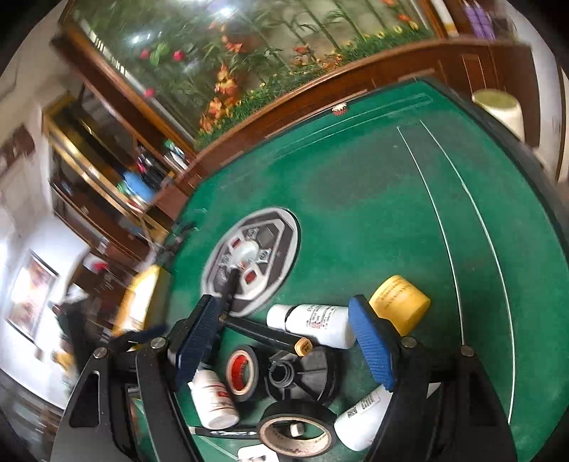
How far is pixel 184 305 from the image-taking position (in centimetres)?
34.7

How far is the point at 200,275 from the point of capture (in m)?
0.372

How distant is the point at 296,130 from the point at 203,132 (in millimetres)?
1091

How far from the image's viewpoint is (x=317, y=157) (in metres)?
0.374

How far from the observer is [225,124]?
4.018 ft

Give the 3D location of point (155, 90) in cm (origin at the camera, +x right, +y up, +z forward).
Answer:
(-87.2, 101.4, 103.5)

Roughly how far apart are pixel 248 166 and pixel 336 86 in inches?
30.36

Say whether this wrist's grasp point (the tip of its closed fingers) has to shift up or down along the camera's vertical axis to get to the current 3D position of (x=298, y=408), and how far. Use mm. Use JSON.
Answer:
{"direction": "down", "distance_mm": 78}

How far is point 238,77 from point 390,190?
1205 mm

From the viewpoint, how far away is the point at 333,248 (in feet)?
0.774

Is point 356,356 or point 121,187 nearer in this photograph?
point 356,356

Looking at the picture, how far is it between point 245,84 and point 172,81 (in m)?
0.508

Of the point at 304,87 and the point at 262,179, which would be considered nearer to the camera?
the point at 262,179

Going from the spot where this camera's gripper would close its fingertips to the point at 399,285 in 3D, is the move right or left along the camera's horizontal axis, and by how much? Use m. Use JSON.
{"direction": "right", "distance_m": 0.078}

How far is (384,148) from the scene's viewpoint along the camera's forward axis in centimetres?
28.1

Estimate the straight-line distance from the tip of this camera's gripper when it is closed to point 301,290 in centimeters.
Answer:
10.2

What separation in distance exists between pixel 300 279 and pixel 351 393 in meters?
0.133

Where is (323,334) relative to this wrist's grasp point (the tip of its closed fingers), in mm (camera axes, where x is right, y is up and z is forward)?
(28, -34, 20)

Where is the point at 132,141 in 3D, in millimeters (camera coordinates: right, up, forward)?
(-1554, 1006, 1681)

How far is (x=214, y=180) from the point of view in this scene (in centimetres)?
66.5

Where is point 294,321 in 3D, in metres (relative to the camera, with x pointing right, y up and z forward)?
(0.009, -0.068, 0.173)

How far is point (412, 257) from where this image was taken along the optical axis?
0.570 feet

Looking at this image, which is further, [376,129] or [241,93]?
[241,93]

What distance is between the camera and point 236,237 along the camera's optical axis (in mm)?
370

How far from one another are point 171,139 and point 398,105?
4.909 feet

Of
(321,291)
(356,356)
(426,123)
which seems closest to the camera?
(356,356)

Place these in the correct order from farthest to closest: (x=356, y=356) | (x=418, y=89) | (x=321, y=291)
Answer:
(x=418, y=89)
(x=321, y=291)
(x=356, y=356)
